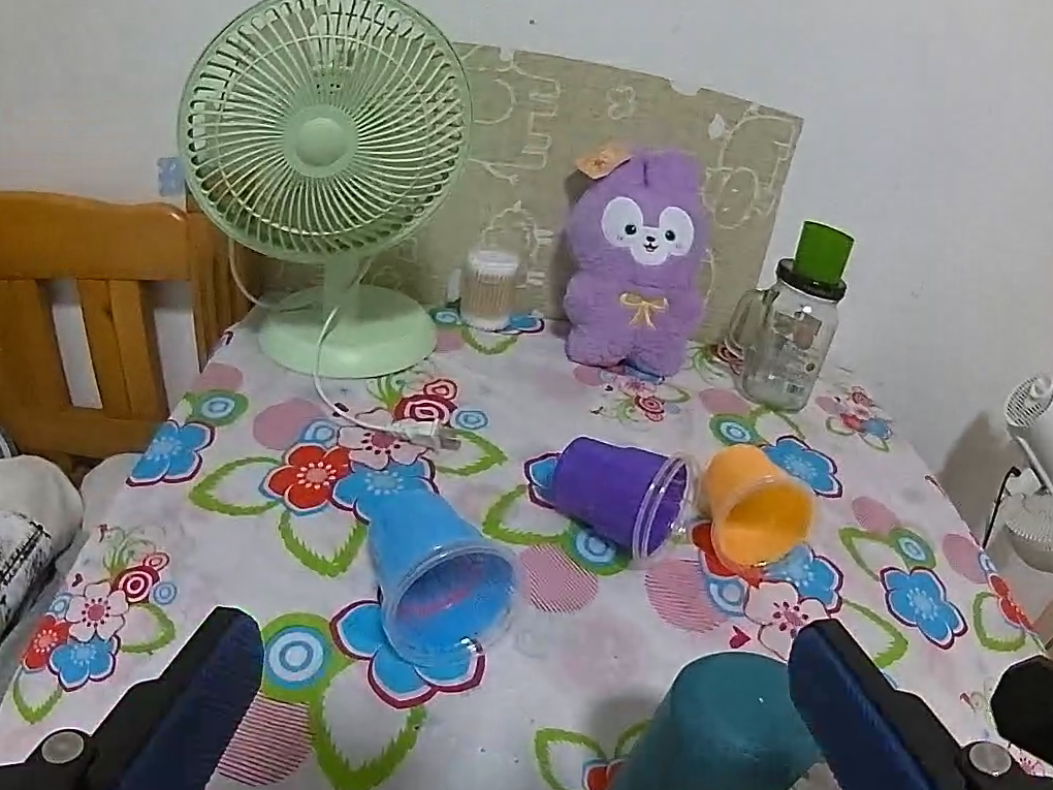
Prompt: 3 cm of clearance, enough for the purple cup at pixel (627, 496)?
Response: No

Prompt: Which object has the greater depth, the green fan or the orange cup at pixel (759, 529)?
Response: The orange cup

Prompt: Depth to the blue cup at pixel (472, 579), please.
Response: 35.1 cm

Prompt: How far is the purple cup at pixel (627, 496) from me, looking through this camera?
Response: 37.6 cm

